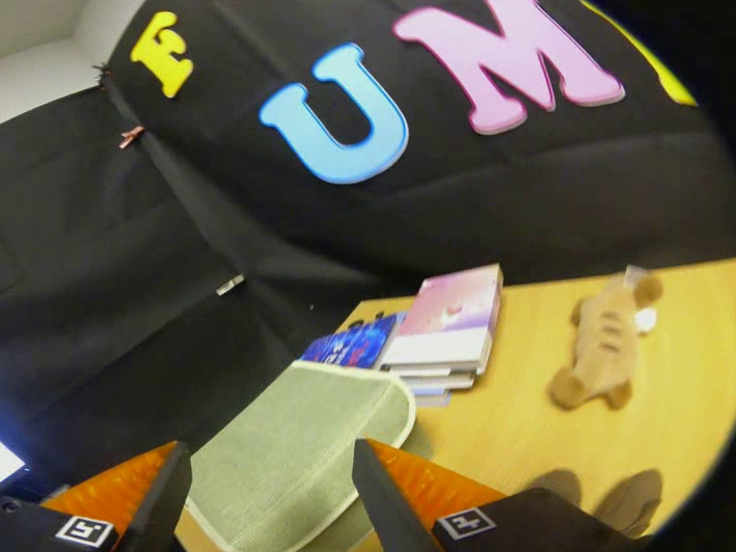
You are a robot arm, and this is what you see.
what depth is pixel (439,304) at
approximately 58.2 cm
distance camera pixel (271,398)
approximately 42.6 cm
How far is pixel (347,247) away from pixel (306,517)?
approximately 75.0 cm
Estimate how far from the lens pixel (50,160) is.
approximately 74.7 cm
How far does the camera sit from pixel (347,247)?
approximately 90.8 cm
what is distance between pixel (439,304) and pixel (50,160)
approximately 133.8 cm
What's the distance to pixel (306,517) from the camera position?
approximately 24.6 cm
